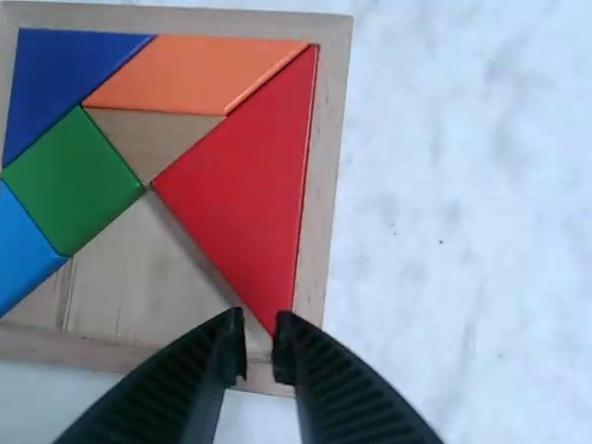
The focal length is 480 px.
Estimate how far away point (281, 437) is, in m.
0.155
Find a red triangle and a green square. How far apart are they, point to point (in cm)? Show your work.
Red triangle: at (234, 188), depth: about 15.7 cm
Green square: at (71, 181), depth: about 15.8 cm
Offset across the image: about 5.3 cm
Depth offset = 15.8 - 15.7 = 0.1 cm
Straight-line distance = sqrt(offset across the image^2 + depth offset^2) = sqrt(5.3^2 + 0.1^2) = 5.3 cm
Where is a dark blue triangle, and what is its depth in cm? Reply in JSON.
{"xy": [62, 64], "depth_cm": 15.8}
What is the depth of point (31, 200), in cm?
15.9
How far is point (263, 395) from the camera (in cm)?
15.6
